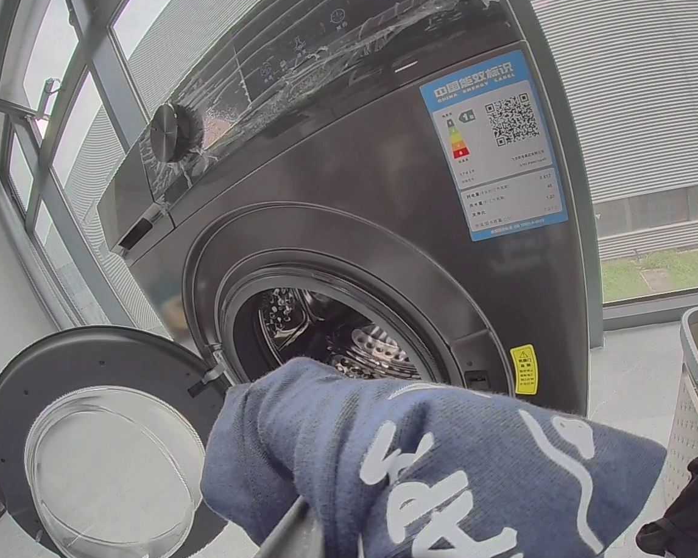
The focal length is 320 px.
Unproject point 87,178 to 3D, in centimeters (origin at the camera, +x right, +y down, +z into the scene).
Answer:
(-177.1, -74.1, 175.5)

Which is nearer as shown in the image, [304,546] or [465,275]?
[304,546]

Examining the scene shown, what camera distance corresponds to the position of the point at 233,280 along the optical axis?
36.7 cm

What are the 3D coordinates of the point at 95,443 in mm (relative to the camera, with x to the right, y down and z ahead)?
(-376, 231, 346)

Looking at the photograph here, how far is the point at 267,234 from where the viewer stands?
1.008 ft

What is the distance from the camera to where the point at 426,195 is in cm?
21.8

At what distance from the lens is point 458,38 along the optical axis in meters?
0.162

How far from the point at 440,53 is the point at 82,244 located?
2906mm

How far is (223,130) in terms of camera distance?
0.830 ft

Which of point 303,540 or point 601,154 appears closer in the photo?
point 303,540

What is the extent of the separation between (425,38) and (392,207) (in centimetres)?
11.6

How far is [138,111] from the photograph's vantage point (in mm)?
1262

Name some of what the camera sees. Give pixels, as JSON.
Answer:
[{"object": "garment", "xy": [443, 486]}]

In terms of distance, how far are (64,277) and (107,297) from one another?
4.253 ft

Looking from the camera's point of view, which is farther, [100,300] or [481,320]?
[100,300]

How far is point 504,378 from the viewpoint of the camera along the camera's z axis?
25.7cm

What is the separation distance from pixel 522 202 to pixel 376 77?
12.4 cm

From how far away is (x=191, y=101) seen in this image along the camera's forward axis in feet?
0.863
